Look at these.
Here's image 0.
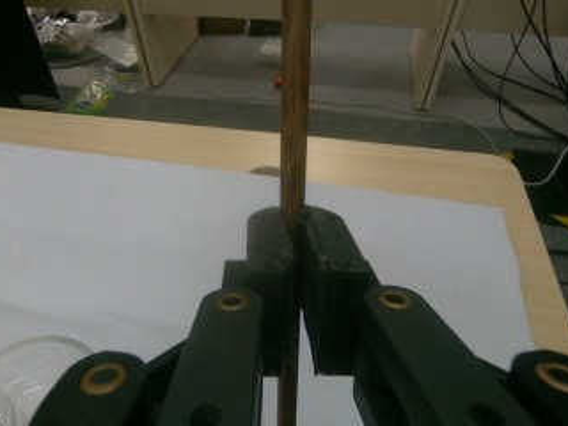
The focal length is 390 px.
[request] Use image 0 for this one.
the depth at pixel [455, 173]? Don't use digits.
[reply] forty-one centimetres
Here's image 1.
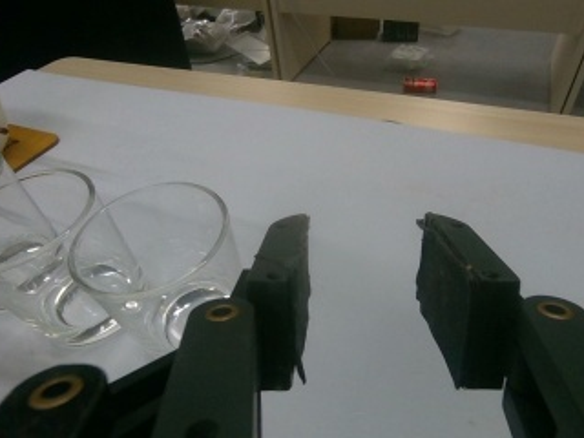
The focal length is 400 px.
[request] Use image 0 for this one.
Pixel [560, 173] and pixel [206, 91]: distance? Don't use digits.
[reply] one hundred thirty-eight centimetres
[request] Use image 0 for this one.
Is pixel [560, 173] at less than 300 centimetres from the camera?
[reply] yes
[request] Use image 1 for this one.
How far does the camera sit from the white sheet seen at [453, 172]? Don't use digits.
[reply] thirty-two centimetres
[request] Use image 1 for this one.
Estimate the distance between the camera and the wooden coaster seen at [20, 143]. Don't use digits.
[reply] forty-three centimetres
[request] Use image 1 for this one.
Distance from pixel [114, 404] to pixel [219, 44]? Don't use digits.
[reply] two hundred forty-seven centimetres
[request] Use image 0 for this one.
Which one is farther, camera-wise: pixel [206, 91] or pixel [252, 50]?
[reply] pixel [252, 50]
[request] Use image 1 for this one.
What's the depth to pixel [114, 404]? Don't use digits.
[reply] six centimetres
